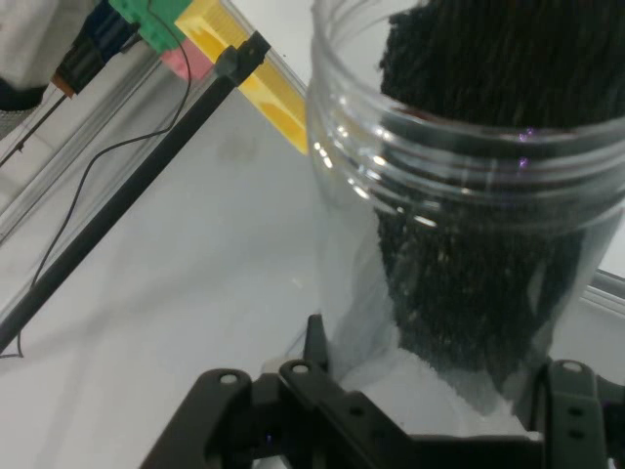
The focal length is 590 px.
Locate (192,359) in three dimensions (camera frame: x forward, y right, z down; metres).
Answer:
(1.168, -0.236, 0.247)

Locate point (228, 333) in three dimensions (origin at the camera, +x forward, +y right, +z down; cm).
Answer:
(114.9, -16.5, 19.4)

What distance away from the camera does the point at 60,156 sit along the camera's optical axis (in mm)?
2972

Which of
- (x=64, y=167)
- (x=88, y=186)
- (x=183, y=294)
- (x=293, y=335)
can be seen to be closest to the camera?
(x=293, y=335)

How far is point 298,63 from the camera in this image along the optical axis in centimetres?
58.7

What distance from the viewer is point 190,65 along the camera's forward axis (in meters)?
2.098

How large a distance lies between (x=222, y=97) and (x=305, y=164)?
27.41 inches

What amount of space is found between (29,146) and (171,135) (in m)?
2.701

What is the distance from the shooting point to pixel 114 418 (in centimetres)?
120.8

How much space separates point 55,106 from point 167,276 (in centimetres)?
198.6

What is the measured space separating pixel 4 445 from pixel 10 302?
931 mm

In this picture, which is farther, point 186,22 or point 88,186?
point 88,186

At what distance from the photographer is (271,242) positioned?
1.247 m

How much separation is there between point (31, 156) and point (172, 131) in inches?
106.69

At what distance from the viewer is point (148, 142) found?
2.254m

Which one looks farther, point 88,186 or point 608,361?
point 88,186

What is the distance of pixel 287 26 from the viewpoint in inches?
20.91

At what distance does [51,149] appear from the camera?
3.056m

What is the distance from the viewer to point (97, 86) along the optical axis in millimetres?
3096

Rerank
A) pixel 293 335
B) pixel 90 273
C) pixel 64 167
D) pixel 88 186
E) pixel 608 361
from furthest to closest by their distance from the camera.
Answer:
pixel 64 167 > pixel 88 186 > pixel 90 273 > pixel 293 335 > pixel 608 361

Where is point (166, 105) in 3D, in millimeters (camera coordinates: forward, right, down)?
(2405, -592, -523)

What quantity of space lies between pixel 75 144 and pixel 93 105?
280mm

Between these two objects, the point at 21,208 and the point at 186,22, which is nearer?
the point at 186,22
